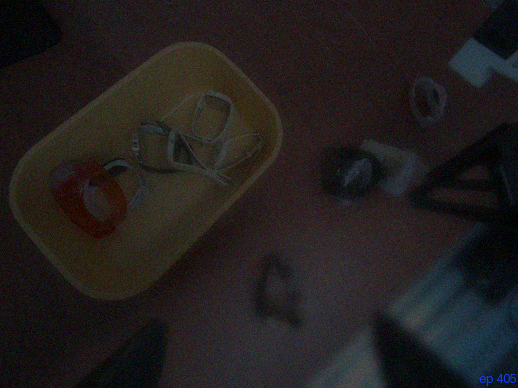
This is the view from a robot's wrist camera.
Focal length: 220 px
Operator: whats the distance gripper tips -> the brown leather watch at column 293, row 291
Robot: 7 inches.
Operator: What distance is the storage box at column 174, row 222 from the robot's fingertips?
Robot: Looks like 8 inches.
